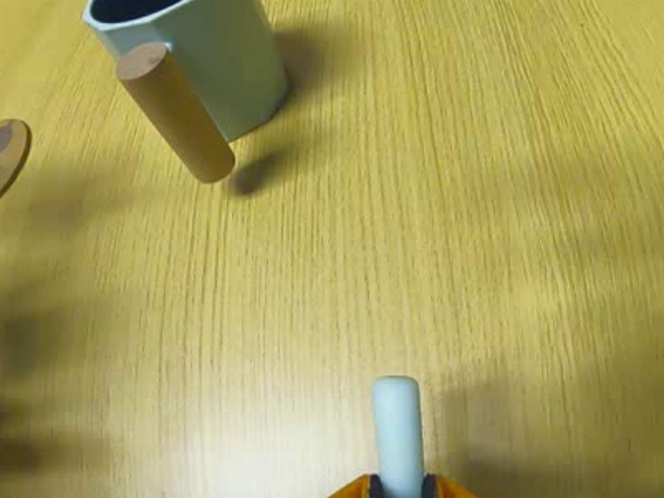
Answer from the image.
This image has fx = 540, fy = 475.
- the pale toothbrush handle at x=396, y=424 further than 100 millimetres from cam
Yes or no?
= Yes
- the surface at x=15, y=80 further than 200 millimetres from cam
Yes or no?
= Yes
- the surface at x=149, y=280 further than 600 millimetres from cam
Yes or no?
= No
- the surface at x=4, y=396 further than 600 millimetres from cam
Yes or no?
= No
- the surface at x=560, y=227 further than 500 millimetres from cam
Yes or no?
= No
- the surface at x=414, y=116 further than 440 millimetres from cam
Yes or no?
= No
